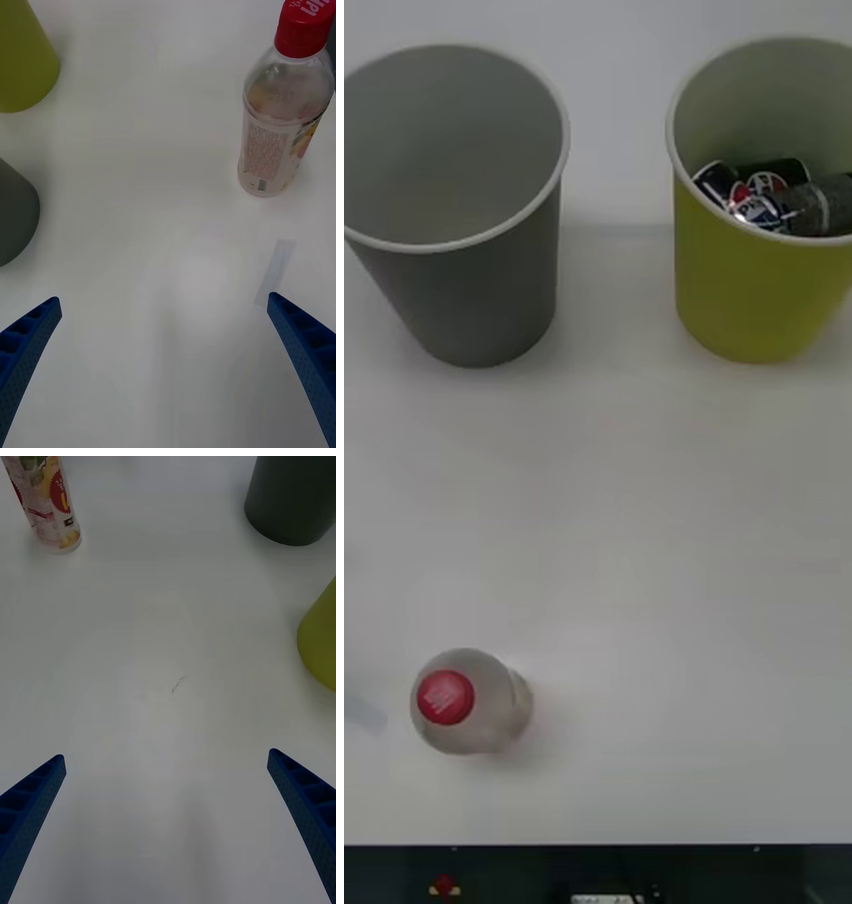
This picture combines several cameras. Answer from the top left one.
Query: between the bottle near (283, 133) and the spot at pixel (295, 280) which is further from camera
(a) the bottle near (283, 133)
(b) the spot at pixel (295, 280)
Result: b
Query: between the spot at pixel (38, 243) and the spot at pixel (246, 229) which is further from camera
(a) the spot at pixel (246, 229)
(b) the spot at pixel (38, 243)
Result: b
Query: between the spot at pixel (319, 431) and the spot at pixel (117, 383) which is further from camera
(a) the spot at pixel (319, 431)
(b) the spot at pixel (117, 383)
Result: b
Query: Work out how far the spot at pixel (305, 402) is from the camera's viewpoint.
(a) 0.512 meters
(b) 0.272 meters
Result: b
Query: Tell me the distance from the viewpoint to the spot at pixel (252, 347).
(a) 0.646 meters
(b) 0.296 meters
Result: b
